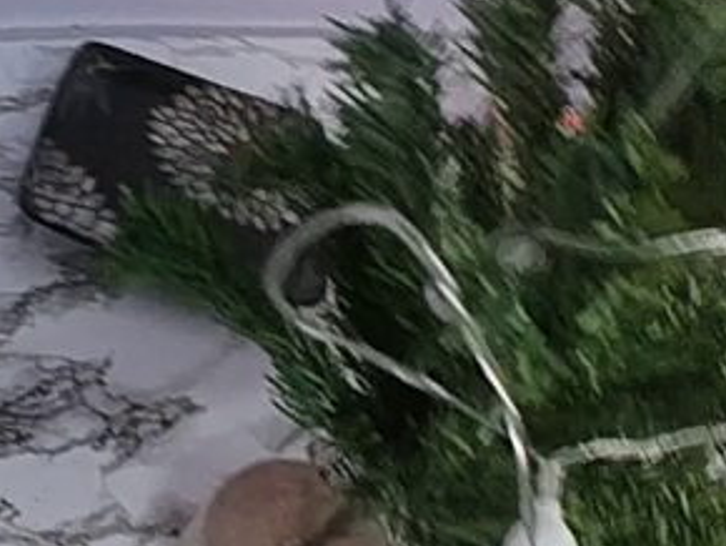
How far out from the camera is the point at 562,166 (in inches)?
6.50

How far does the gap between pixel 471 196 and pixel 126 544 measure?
0.279 m

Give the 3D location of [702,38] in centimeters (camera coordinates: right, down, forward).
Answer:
(6.6, -4.4, 15.0)

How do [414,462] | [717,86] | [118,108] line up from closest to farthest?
1. [717,86]
2. [414,462]
3. [118,108]

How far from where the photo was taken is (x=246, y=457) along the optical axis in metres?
0.438

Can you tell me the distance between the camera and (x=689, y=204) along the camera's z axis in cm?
16.2

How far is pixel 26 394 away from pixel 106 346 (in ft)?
0.186

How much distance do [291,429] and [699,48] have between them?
0.355 metres

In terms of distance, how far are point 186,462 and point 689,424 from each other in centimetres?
29.2

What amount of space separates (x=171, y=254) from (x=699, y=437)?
0.159 metres

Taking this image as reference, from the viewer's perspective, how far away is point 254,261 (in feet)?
0.852

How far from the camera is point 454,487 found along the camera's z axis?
201 mm

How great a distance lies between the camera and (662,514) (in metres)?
0.231

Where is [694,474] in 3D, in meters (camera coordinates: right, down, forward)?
(0.101, 0.060, 0.239)

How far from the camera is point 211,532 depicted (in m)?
0.345

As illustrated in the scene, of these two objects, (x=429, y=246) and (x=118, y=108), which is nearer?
(x=429, y=246)

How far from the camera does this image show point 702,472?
0.788 feet

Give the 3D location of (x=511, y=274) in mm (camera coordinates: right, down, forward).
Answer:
(29, 0, 163)

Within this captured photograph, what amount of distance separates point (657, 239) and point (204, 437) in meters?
0.322

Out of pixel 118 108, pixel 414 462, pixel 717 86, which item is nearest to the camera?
pixel 717 86

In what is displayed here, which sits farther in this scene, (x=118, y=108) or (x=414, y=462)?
(x=118, y=108)

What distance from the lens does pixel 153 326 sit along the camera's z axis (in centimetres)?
46.4
